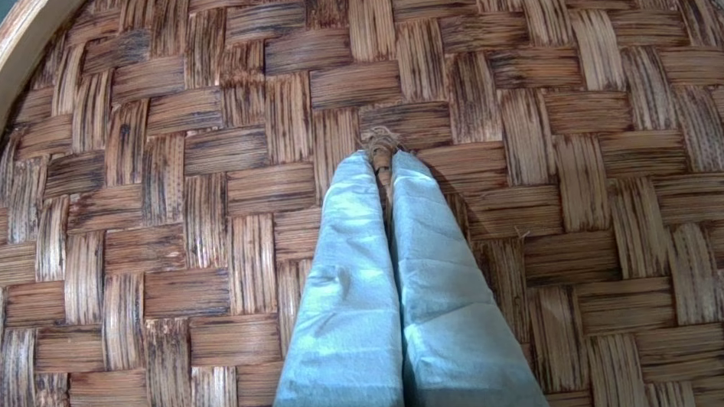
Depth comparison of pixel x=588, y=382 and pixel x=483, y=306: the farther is pixel x=588, y=382.
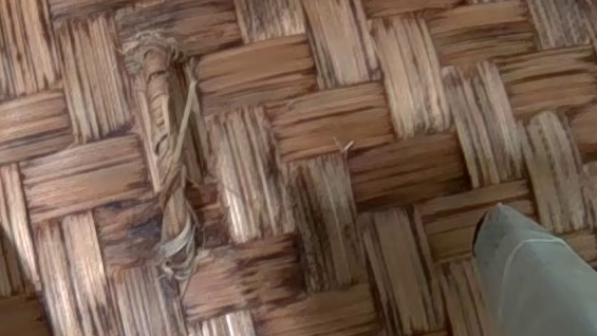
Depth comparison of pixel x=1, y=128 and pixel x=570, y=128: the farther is pixel x=570, y=128.
